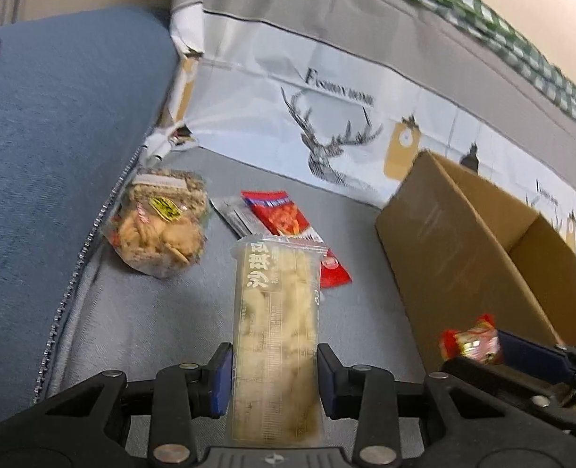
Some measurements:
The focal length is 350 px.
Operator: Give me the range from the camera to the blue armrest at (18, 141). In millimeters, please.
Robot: Roughly 115 millimeters
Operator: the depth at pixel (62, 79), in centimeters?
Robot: Roughly 16.2 centimeters
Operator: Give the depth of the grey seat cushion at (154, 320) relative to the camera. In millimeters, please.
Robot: Roughly 233 millimeters
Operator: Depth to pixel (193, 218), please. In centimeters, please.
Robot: Roughly 31.2 centimeters
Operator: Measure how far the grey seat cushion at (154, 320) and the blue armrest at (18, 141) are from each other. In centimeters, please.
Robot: Roughly 15.9 centimeters
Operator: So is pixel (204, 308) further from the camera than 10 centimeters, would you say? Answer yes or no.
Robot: Yes
